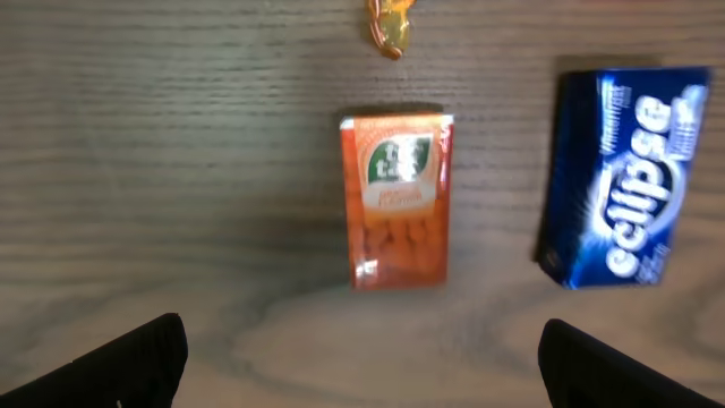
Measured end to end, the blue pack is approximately 7 cm.
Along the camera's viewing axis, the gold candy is 12 cm out.
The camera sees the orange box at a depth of 12 cm.
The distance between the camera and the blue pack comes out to 12 cm.
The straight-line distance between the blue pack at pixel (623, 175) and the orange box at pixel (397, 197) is 7 cm.
